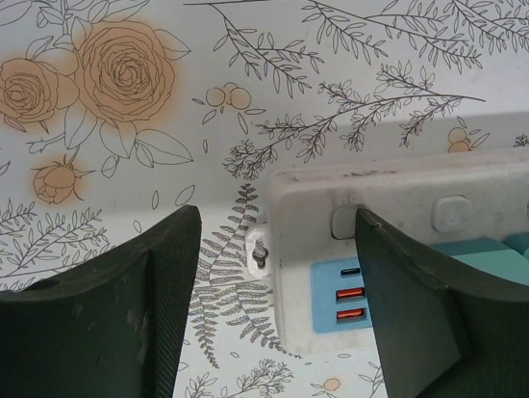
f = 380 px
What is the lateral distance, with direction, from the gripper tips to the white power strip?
right: 68 millimeters
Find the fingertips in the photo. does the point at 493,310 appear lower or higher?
lower
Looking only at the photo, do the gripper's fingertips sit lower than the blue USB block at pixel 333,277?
no
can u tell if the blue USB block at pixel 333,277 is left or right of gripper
right
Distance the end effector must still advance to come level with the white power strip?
6 millimeters
